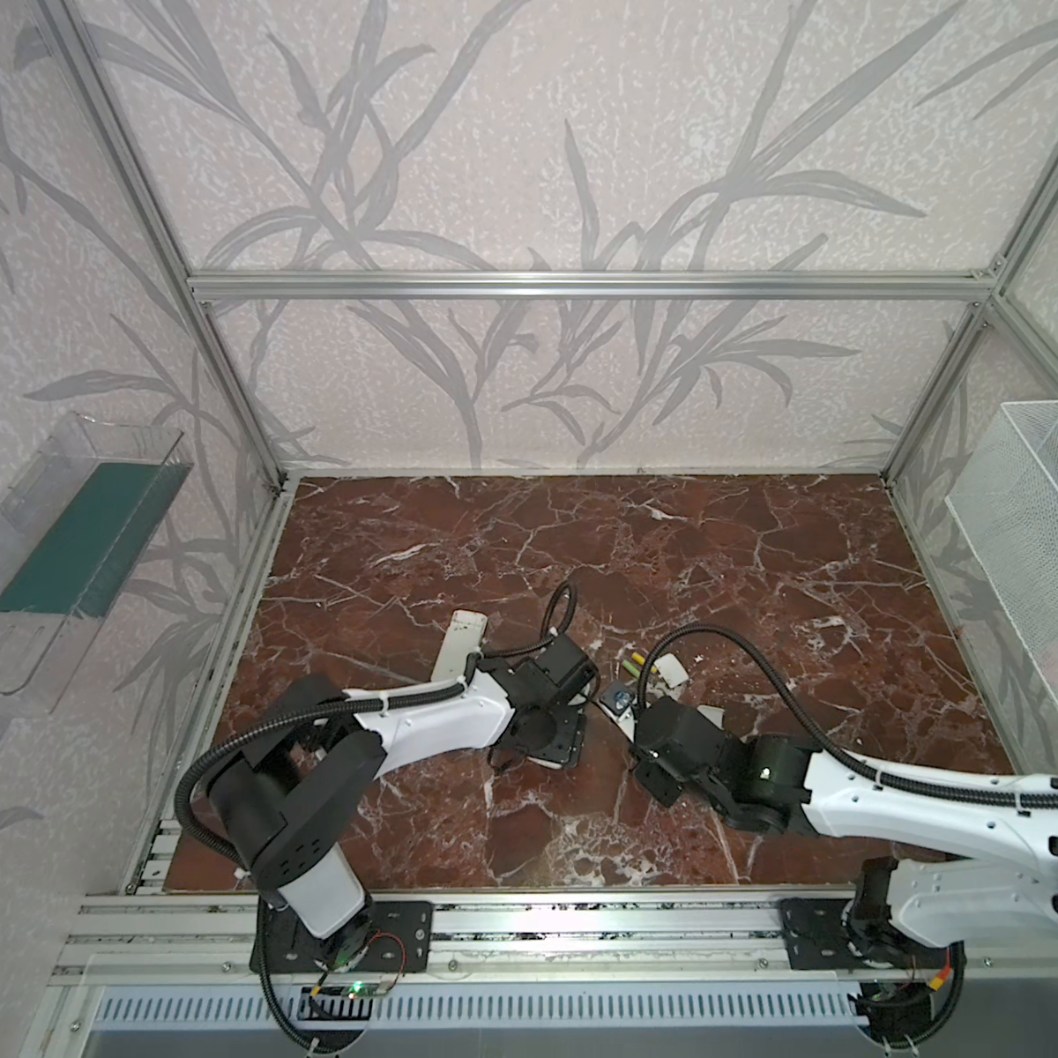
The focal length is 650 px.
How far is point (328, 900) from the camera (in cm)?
63.3
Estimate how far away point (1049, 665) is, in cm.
75.2
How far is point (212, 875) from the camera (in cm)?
80.5
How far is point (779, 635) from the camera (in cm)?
102.7
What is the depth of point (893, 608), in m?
1.059
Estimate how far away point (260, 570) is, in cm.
113.1
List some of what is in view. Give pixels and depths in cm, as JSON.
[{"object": "aluminium base rail", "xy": [110, 938], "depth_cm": 76.9}]
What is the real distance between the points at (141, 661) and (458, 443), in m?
0.624
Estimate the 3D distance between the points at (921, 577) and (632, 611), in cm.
50.1
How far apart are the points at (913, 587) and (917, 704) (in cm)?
22.2
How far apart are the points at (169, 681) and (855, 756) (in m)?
0.927
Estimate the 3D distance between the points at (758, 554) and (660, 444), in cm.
28.3
